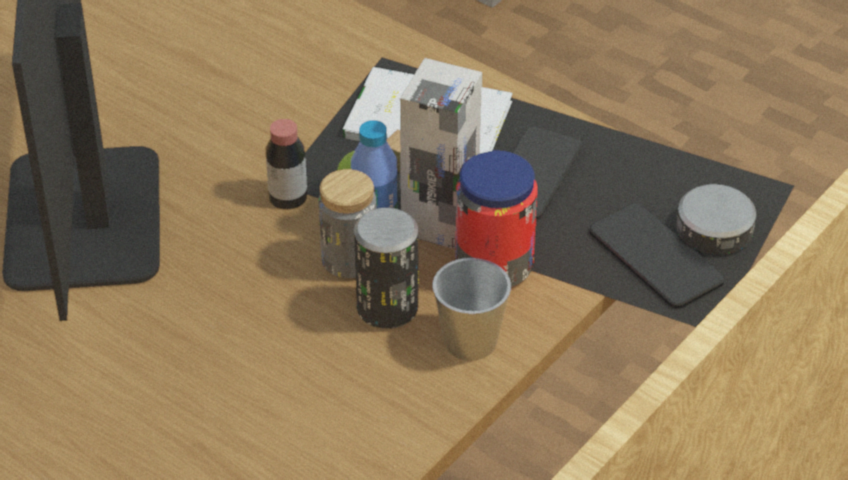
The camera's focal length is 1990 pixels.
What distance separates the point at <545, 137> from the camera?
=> That's 7.6 feet.
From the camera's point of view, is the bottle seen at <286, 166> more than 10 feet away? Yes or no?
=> No
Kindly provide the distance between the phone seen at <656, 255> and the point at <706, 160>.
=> Around 0.6 feet.
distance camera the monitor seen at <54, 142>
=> 6.4 feet or so.
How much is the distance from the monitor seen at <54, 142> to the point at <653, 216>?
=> Around 2.2 feet.
